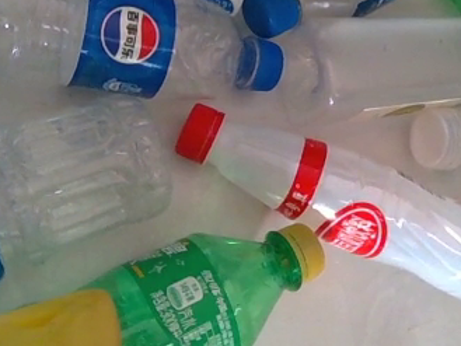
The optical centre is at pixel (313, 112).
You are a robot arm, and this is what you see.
### Assuming the axes x forward, y right, z up, what is the location of the green bottle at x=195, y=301 in inches relative to the camera?
(8.9, -1.9, -3.1)

